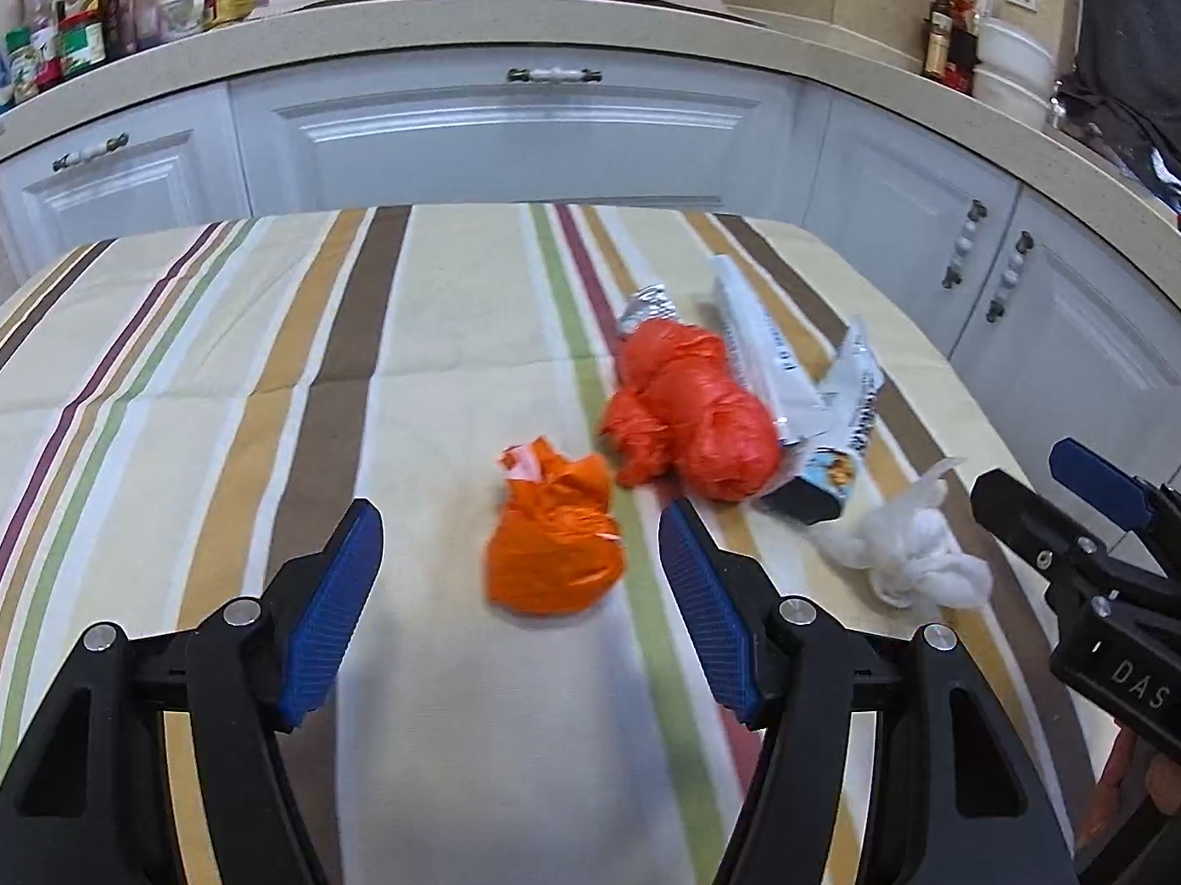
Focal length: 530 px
To pass between the white tissue wad and the orange crumpled wrapper located at (552, 534) without going around either, which side of the orange crumpled wrapper located at (552, 534) should the fingers skim past, left or right? Answer in JSON.
=> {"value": "right"}
Split the photo with one vertical cut so the white tube pack and the orange crumpled wrapper located at (552, 534) land in different parts: is the orange crumpled wrapper located at (552, 534) in the left or right part? Answer in JSON.
=> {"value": "left"}
Of the statements the orange crumpled wrapper located at (552, 534) is nearer or the white tube pack is nearer, regarding closeness to the lens, which one holds? Answer in JSON.
=> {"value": "the orange crumpled wrapper is nearer"}
